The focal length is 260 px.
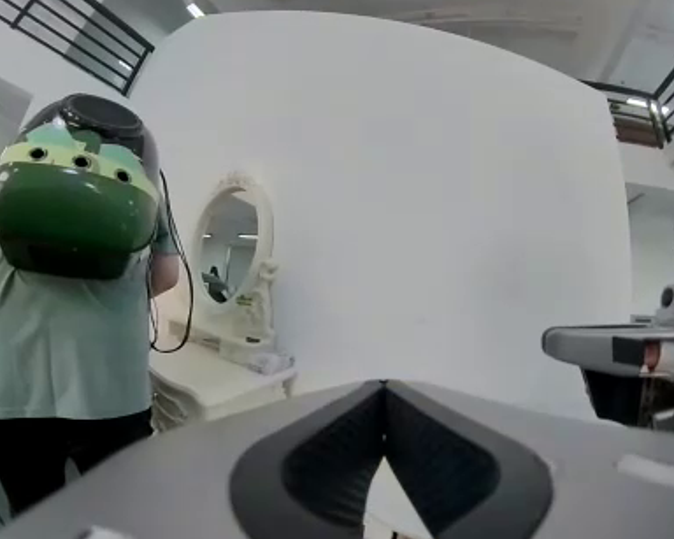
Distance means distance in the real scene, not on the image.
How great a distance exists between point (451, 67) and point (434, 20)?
177.80 inches

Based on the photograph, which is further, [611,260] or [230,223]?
[230,223]

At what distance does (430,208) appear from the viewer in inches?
36.55

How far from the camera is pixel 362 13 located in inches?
146.97

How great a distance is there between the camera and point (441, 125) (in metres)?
0.944

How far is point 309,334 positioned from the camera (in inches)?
42.43

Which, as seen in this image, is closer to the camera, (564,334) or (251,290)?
(564,334)

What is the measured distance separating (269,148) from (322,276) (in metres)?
0.742

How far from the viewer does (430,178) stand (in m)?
0.940

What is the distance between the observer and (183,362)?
938 millimetres

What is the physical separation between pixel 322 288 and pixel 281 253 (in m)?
0.256

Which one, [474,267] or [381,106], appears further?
[381,106]

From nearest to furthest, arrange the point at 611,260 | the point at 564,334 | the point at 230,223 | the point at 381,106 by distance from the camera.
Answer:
1. the point at 564,334
2. the point at 611,260
3. the point at 381,106
4. the point at 230,223

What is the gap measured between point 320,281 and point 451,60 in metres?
1.186

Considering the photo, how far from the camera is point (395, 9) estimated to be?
3502 millimetres

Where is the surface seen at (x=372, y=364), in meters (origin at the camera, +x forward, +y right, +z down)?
(0.956, 0.127, 0.356)

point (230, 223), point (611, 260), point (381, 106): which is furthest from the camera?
point (230, 223)

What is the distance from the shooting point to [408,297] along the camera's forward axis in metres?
0.928

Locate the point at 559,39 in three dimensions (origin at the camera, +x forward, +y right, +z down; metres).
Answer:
(2.801, 3.903, -4.313)

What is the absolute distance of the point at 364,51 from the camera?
1.152 m

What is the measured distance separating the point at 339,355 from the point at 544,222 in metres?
0.917

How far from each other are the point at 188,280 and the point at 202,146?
0.847m

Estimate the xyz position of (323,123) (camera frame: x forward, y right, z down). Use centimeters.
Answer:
(118.0, -8.0, -69.7)
